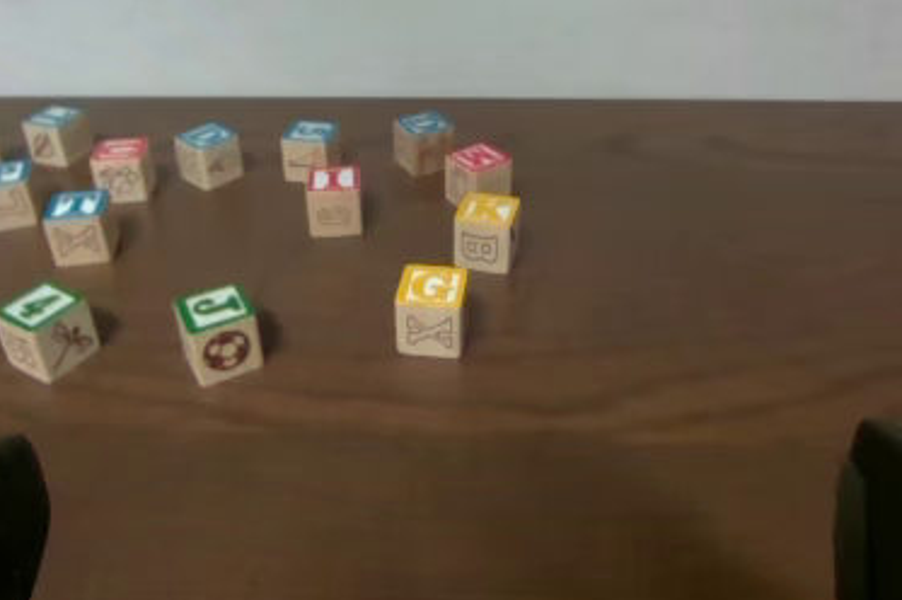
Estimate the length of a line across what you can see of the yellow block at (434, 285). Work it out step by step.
Actual size ≈ 3.0 cm
Edges: (400, 283), (465, 288)
Size in pixels = √((465 − 400)² + (288 − 283)²) = 65 px
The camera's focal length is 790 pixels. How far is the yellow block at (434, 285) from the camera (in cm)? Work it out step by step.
Depth = focal length × actual size ÷ size in pixels = 790 × 3.0 ÷ 65 = 36.5 cm
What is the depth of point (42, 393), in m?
0.344
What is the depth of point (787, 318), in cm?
37.9
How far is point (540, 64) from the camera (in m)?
0.605
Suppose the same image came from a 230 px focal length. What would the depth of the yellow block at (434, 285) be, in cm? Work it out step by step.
Depth = focal length × actual size ÷ size in pixels = 230 × 3.0 ÷ 65 = 10.6 cm
